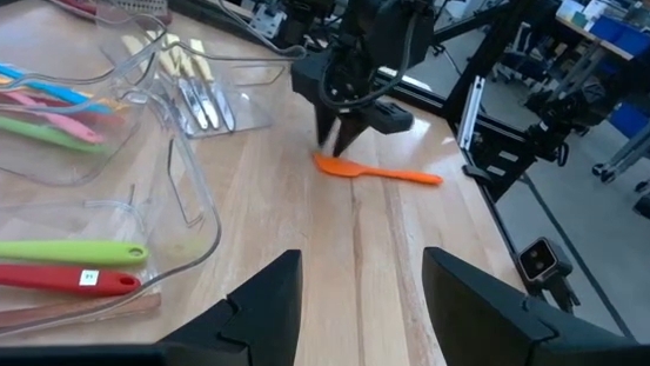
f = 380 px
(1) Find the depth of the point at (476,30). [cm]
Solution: ~71.1 centimetres
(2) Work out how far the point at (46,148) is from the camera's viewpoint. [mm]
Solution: ~340 millimetres
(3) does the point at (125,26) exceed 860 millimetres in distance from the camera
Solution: no
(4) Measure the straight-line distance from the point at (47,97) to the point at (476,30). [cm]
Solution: ~67.9 centimetres
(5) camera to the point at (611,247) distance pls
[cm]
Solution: ~243.6 centimetres
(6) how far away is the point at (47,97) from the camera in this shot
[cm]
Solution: ~35.1 centimetres
